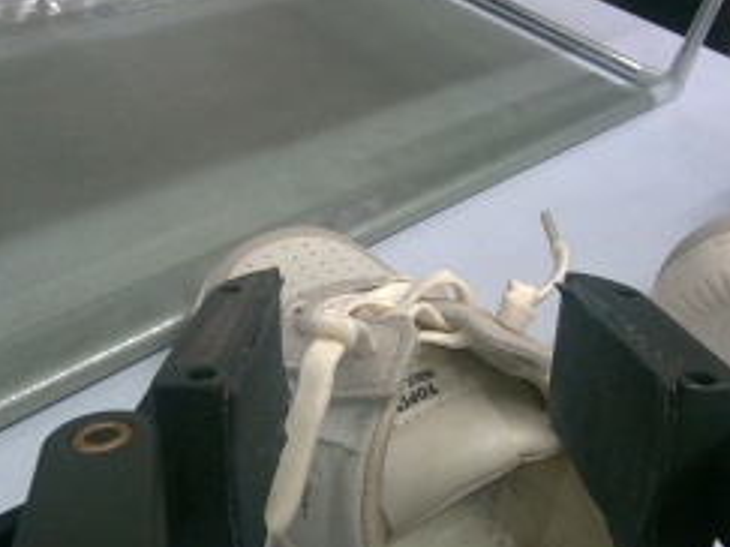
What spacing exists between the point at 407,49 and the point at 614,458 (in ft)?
1.161

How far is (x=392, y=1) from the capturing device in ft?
1.492

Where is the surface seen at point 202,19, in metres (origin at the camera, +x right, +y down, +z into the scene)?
(-0.097, -0.152, 0.397)

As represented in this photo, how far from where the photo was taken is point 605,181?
32.1 centimetres

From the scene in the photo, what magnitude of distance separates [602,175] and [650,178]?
0.026m

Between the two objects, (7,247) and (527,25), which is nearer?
(7,247)

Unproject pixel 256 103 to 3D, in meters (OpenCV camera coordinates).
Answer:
(-0.054, -0.085, 0.330)

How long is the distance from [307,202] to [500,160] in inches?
3.88

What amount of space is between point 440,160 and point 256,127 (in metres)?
0.089

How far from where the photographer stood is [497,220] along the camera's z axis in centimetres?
28.8

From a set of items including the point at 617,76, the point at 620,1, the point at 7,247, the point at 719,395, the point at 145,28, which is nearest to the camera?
the point at 719,395

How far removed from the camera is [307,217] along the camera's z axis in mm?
266

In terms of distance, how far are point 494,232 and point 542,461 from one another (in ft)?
0.498

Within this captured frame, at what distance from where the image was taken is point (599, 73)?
416mm

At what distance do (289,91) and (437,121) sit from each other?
0.078 metres

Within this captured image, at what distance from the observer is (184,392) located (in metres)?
0.073

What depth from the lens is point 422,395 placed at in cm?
14.5

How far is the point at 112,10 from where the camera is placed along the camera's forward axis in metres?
0.388

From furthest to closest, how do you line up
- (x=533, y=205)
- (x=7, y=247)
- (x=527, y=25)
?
(x=527, y=25) > (x=533, y=205) > (x=7, y=247)

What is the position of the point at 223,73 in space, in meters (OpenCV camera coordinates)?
(-0.075, -0.106, 0.351)

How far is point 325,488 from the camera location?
0.380ft

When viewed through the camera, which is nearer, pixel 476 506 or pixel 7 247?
pixel 476 506

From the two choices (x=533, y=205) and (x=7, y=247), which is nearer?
(x=7, y=247)
